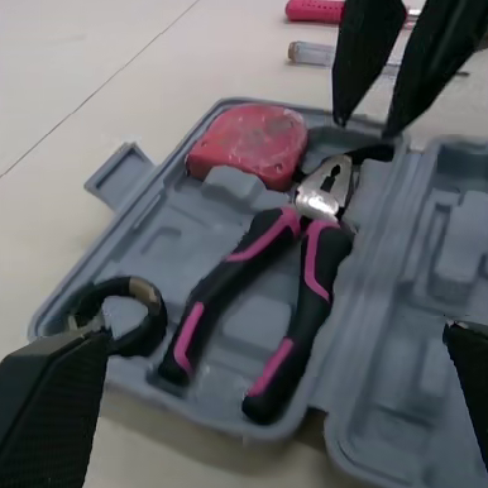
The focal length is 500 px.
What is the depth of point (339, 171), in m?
0.262
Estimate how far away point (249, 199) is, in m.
0.255
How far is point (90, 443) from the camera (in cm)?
8.9
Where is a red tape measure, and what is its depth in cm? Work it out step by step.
Position in the image: (247, 138)
Endpoints: (201, 136), (303, 151)
Apparent size = sqrt((303 - 201)^2 + (151 - 136)^2) = 103 px
Physical size: about 5.9 cm
Distance = focal length * physical size / apparent size = 500 * 5.9 / 103 = 28.6 cm
